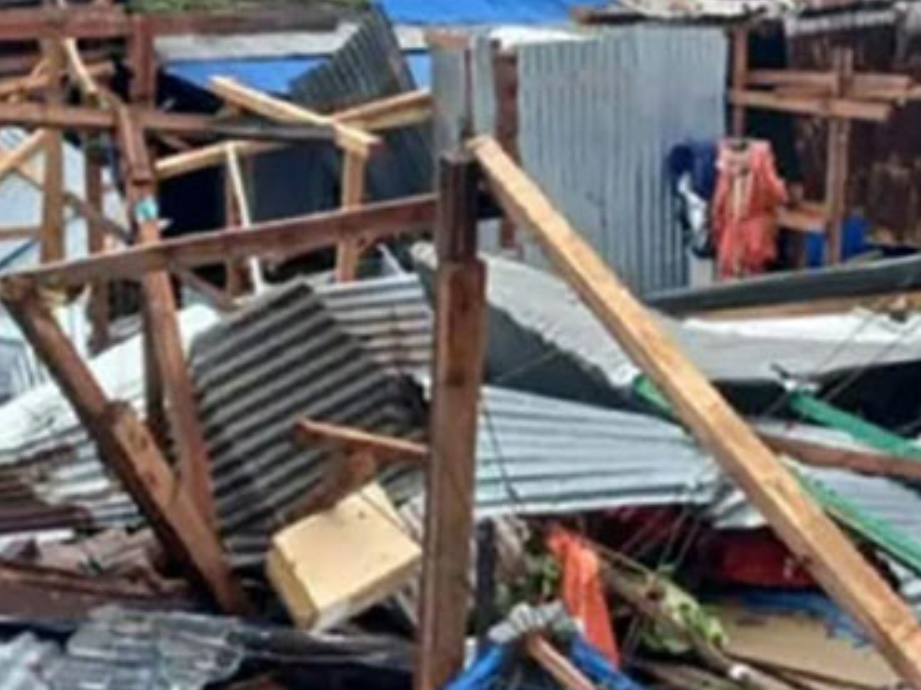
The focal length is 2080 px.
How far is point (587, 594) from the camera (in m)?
5.957
